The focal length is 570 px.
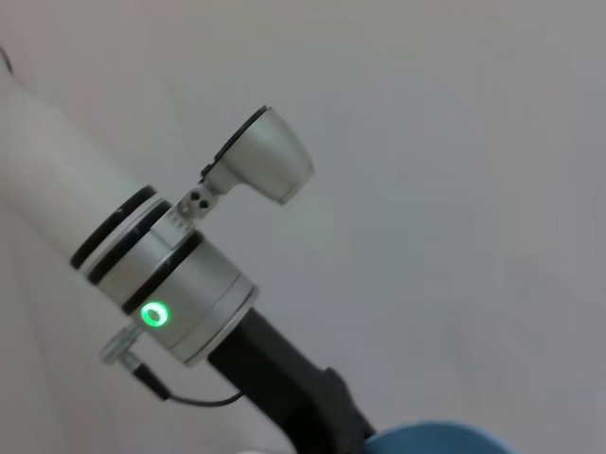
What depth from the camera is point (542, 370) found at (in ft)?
1.45

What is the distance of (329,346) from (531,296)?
0.822ft

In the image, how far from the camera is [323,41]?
521mm

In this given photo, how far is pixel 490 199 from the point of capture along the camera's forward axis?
0.44 metres

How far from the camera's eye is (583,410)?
42.3 centimetres

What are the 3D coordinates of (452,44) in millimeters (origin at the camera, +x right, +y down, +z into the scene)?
(107, -137, 432)

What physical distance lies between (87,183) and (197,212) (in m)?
0.06

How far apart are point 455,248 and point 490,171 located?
0.07m

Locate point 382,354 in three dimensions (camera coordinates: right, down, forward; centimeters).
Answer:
(7.2, 12.5, 56.8)

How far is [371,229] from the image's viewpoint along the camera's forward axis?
1.773ft

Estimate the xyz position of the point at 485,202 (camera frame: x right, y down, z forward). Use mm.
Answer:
(135, -20, 444)

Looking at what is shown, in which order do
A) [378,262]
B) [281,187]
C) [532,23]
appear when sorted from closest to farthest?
[281,187], [532,23], [378,262]

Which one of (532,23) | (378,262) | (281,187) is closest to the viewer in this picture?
(281,187)

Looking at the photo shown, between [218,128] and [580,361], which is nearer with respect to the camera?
[580,361]

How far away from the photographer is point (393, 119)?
488 millimetres

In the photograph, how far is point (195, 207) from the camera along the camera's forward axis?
0.939ft

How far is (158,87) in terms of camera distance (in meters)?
0.72

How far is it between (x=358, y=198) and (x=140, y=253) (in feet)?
0.97

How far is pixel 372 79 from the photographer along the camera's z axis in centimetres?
49.4

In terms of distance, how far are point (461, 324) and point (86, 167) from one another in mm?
333

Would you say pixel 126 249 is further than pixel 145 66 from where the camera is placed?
No

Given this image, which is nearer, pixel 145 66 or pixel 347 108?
pixel 347 108

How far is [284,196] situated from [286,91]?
0.33 metres
